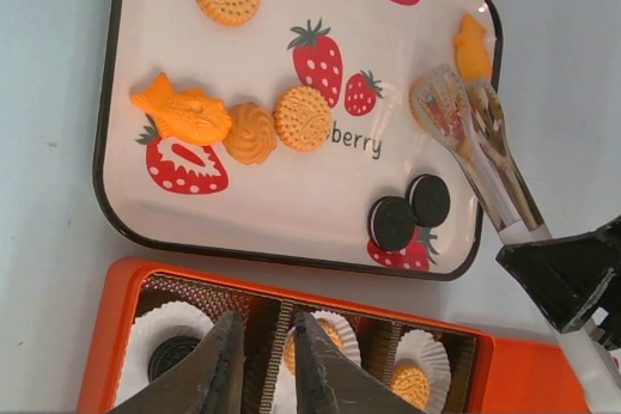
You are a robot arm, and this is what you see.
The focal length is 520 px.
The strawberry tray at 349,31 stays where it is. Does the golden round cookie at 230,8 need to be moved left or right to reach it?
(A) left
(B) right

B

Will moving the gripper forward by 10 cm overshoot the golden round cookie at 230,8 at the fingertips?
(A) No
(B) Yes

A

